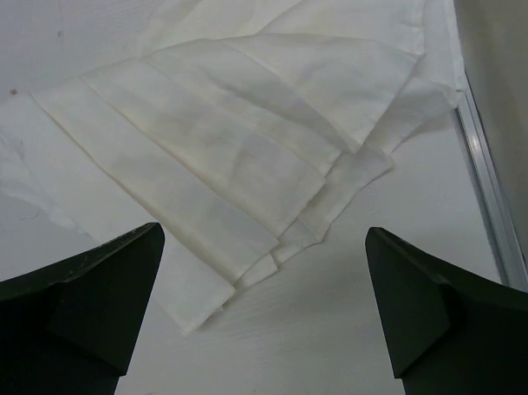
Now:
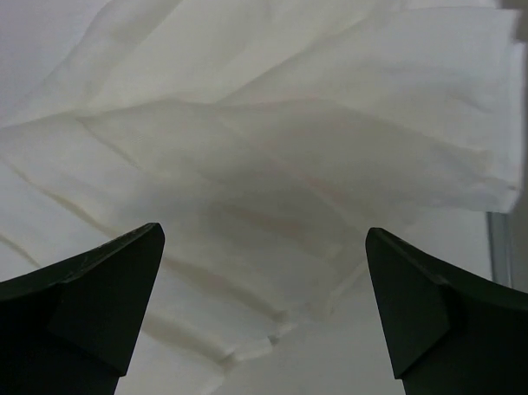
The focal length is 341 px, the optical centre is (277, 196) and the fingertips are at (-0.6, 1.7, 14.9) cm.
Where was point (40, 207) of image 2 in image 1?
[103, 117]
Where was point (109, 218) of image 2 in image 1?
[148, 123]
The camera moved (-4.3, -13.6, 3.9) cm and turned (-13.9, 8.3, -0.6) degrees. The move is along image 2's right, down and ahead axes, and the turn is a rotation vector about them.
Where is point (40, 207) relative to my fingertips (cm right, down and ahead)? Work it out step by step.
In image 1: (103, 117)
Lens distortion: small
Without the rotation = (103, 117) rotated by (13.9, -8.3, 0.6) degrees = (14, 7)
Parallax in y = 7 - 207 = -200 px
Pixels from centre = 7 - 196 = -189 px
Depth = (focal length * move down - pixels from centre * move ahead) / parallax = (341 * (-13.6) - (-189) * 3.9) / (-200) = (-4637.6 - (-737.1)) / (-200) = -3900.5 / (-200) = 19.5 cm
Right of the camera ~ -13.8 cm
Down from the camera ~ 0.7 cm
From the fingertips = (right, down, depth) - fingertips = (-13.8, 0.7, 19.5) - (-0.6, 1.7, 14.9) = (-13.2, -1.0, 4.6) cm
Between the fingers? no
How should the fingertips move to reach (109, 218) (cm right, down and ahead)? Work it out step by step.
In image 1: (148, 123)
Lens distortion: small
Without the rotation = (148, 123) rotated by (13.9, -8.3, 0.6) degrees = (74, 18)
Parallax in y = 18 - 218 = -200 px
Pixels from centre = 18 - 196 = -178 px
Depth = (focal length * move down - pixels from centre * move ahead) / parallax = (341 * (-13.6) - (-178) * 3.9) / (-200) = (-4637.6 - (-694.2)) / (-200) = -3943.4 / (-200) = 19.7 cm
Right of the camera = (x - centre x) * depth / focal length = (109 - 277) * 19.7 / 341 = -9.7 cm
Down from the camera = (y - centre y) * depth / focal length = (218 - 196) * 19.7 / 341 = 1.3 cm
From the fingertips = (right, down, depth) - fingertips = (-9.7, 1.3, 19.7) - (-0.6, 1.7, 14.9) = (-9.1, -0.4, 4.8) cm
Between the fingers? no
